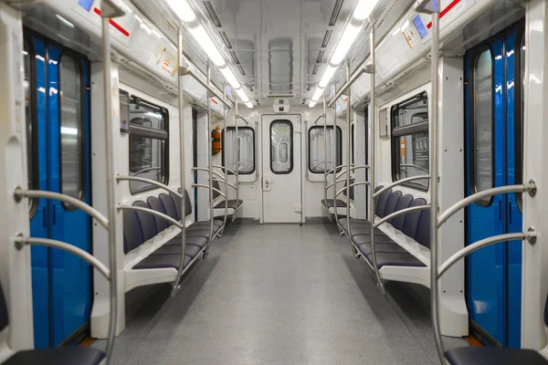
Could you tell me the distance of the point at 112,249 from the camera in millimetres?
1506

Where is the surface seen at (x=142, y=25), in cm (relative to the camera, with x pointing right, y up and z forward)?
(-105, 125, 283)

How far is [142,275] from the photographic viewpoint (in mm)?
2908

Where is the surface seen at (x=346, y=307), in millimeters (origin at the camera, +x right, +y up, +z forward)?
(669, -1149, 3289)

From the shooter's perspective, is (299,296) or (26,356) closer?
(26,356)

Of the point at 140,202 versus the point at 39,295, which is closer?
the point at 39,295

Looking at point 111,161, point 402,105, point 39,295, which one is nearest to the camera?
point 111,161

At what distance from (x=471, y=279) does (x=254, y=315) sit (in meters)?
1.79

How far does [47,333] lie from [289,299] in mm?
2006

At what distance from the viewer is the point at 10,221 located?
168 centimetres

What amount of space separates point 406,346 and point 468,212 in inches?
44.6

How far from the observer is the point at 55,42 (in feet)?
7.73

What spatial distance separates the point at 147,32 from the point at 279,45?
1.35 meters

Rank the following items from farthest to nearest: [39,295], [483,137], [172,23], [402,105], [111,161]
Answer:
[402,105] → [172,23] → [483,137] → [39,295] → [111,161]

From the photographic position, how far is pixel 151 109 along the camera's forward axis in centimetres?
428

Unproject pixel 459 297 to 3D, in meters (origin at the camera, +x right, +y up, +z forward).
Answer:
(1.46, -0.91, 2.80)

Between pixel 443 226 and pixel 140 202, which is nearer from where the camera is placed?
pixel 443 226

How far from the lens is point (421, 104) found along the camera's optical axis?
12.5 feet

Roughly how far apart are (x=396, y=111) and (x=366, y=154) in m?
1.57

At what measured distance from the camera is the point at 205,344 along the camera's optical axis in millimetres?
2621

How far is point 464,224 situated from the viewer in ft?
9.29

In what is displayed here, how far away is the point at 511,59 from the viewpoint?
2234mm

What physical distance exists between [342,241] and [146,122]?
3577 millimetres
